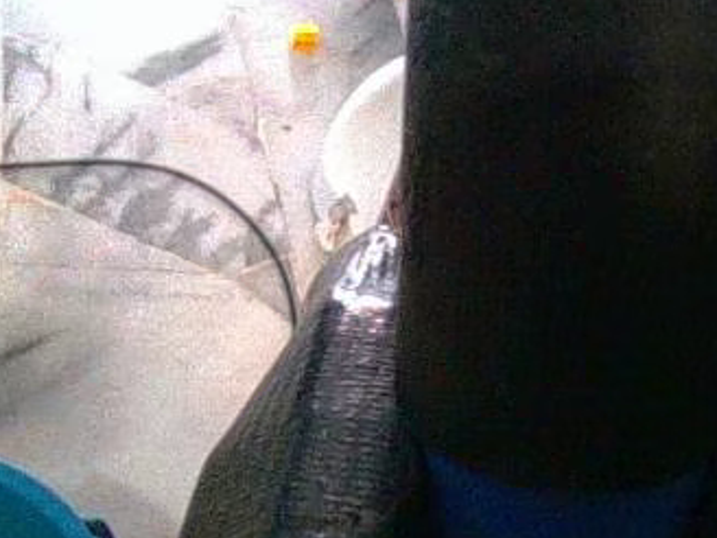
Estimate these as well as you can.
**Question:** what is distance between the surface at (101,88) and the surface at (210,25)
Use a full sentence.
**Answer:** The surface at (210,25) lies at a distance from the surface at (101,88) of about 198 mm.

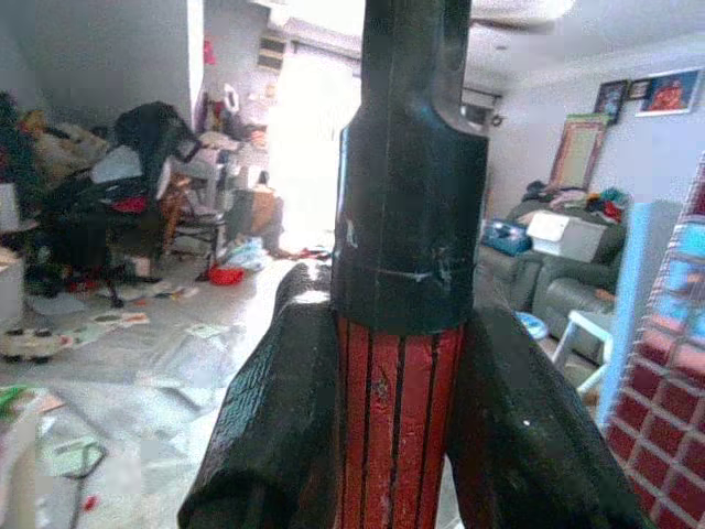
**Question:** what is distance between the surface at (466,143) and the surface at (396,422)
Use a full sentence.
**Answer:** The surface at (396,422) lies at a distance from the surface at (466,143) of about 44 mm.

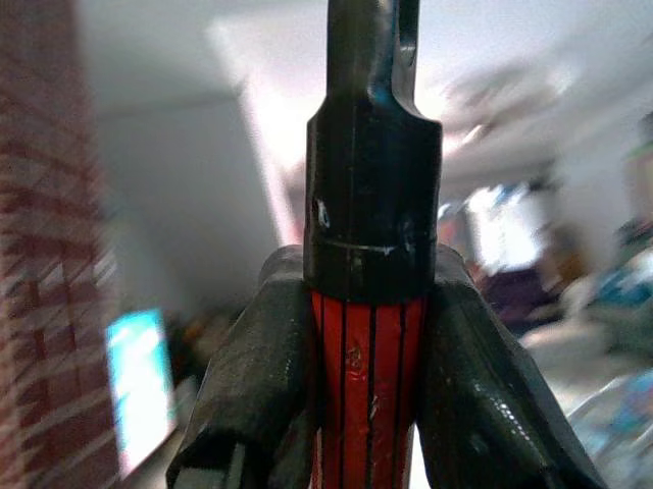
**Question:** what is distance between the surface at (340,280) and the surface at (348,419)
Use a full sentence.
**Answer:** The surface at (348,419) lies at a distance from the surface at (340,280) of about 26 mm.

